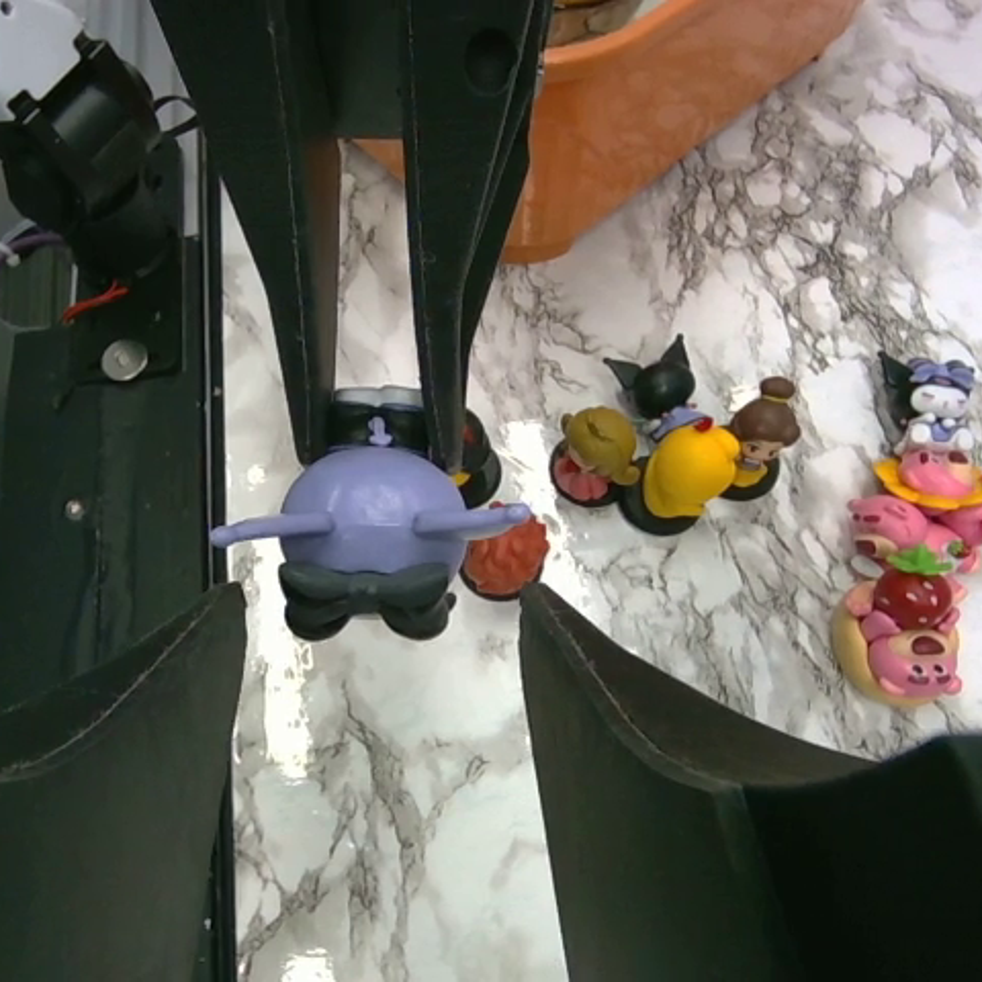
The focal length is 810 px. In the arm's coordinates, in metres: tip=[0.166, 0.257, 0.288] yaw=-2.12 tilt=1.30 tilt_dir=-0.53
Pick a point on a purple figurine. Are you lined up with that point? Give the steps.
Purple figurine: pixel (373, 526)
Spot straight below the gripper: (379, 601)
Error right in the picture: about 0.000 m
Error up in the picture: about 0.009 m
Picture right, in the arm's axes = (cos(yaw), sin(yaw)) = (cos(-2.12), sin(-2.12)) = (-0.522, -0.853)
Picture up, in the arm's axes = (-sin(yaw), cos(yaw)) = (0.853, -0.522)
Move = error right * picture right + error up * picture up = 0.000 * (-0.522, -0.853) + 0.009 * (0.853, -0.522) = (0.008, -0.005) m
Target = tip + move = (0.166, 0.257) + (0.008, -0.005) = (0.174, 0.252) m
Distance to move = sqrt(0.008^2 + (-0.005)^2) = 0.009 m
Lined up (within 0.02 m)? 0.009 < 0.02, so yes
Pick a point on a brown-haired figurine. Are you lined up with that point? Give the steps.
Brown-haired figurine: pixel (764, 428)
Spot straight below the gripper: (379, 601)
Error right in the picture: about 0.165 m
Error up in the picture: about 0.149 m
Picture right, in the arm's axes = (cos(yaw), sin(yaw)) = (cos(-2.12), sin(-2.12)) = (-0.522, -0.853)
Picture up, in the arm's axes = (-sin(yaw), cos(yaw)) = (0.853, -0.522)
Move = error right * picture right + error up * picture up = 0.165 * (-0.522, -0.853) + 0.149 * (0.853, -0.522) = (0.041, -0.219) m
Target = tip + move = (0.166, 0.257) + (0.041, -0.219) = (0.207, 0.038) m
Distance to move = sqrt(0.041^2 + (-0.219)^2) = 0.223 m
Lined up (within 0.02 m)? 0.223 >= 0.02, so no
